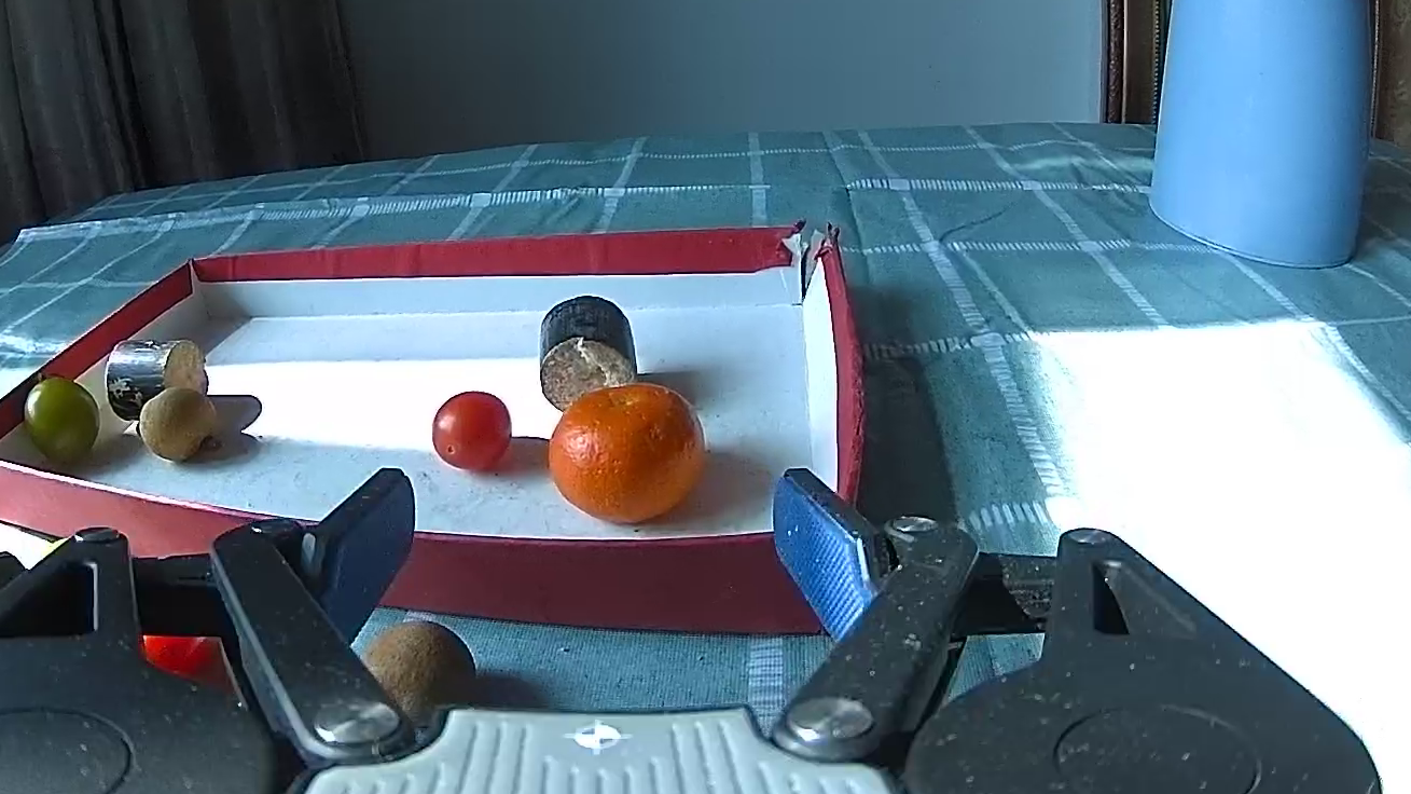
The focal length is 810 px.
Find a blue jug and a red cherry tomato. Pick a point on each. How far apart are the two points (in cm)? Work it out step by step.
Blue jug: at (1264, 85), depth ≈ 30.8 cm
Red cherry tomato: at (469, 430), depth ≈ 25.5 cm
Offset across the image ≈ 42.4 cm
Depth offset = 30.8 − 25.5 = 5.3 cm
Distance = √(offset across the image² + depth offset²) = √(42.4² + 5.3²) = 42.7 cm
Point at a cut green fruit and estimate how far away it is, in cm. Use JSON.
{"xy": [61, 416], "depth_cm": 27.0}
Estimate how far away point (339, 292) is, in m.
0.38
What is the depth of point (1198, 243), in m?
0.36
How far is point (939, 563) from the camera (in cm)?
8.2
